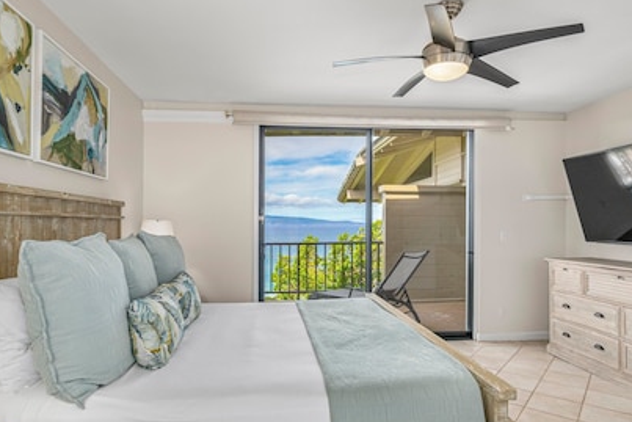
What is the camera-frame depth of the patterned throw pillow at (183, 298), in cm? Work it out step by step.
Opposite edges: (171, 279), (198, 316)
True size parallel to the image plane ≈ 26.4 cm
Size in pixels = √((198 - 171)² + (316 - 279)²) = 46 px
Focal length ≈ 410 px
Distance from the camera = focal length × true size / size in pixels = 410 × 26.4 / 46 = 235.3 cm
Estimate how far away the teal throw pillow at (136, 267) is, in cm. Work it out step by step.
Opposite edges: (124, 237), (147, 294)
True size parallel to the image plane ≈ 29.5 cm
Size in pixels = √((147 - 124)² + (294 - 237)²) = 61 px
Distance from the camera = focal length × true size / size in pixels = 410 × 29.5 / 61 = 198.3 cm
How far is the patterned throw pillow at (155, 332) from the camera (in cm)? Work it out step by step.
Opposite edges: (155, 290), (155, 369)
True size parallel to the image plane ≈ 30.7 cm
Size in pixels = 369 - 290 = 79 px
Distance from the camera = focal length × true size / size in pixels = 410 × 30.7 / 79 = 159.3 cm
